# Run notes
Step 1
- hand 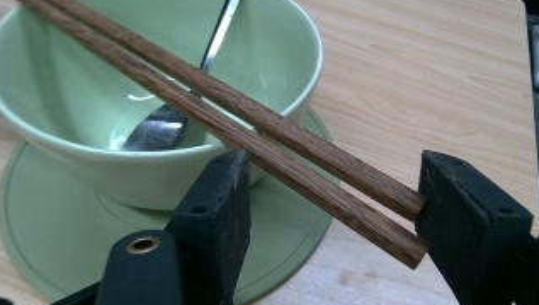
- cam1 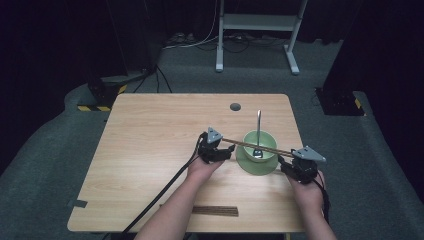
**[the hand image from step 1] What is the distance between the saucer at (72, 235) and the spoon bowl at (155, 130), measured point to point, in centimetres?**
5.6

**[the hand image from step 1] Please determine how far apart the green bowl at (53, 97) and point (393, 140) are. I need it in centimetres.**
17.1

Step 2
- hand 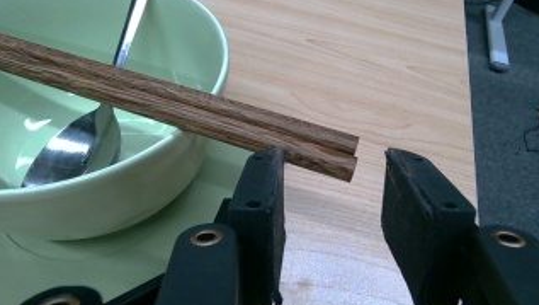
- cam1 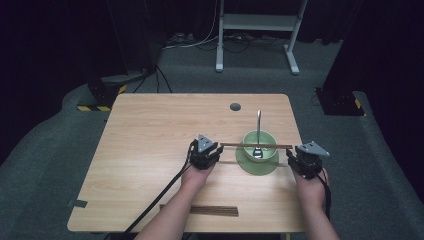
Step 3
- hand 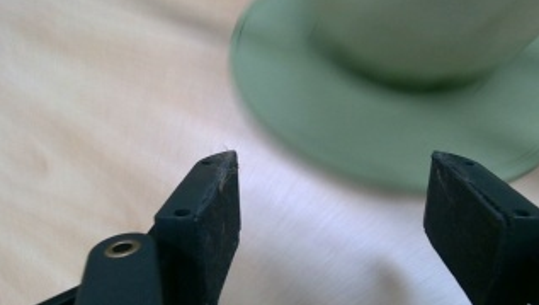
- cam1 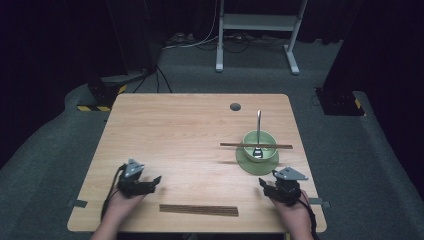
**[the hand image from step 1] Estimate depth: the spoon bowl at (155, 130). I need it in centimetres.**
16.9

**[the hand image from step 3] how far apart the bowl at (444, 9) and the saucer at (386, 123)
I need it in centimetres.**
5.3

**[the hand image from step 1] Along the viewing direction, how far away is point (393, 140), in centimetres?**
21.3

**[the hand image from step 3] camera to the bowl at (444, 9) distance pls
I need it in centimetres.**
10.1

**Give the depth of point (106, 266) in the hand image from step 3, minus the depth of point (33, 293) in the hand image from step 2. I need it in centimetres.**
-8.4

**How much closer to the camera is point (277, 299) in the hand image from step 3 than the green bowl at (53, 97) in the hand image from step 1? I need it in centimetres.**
4.9

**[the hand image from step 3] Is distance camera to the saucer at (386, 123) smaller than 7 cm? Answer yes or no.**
no

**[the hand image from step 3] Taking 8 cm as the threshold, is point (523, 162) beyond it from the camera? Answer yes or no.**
yes

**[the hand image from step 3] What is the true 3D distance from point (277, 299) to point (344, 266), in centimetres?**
2.4

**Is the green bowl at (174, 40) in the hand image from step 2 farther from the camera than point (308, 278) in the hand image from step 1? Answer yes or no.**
yes

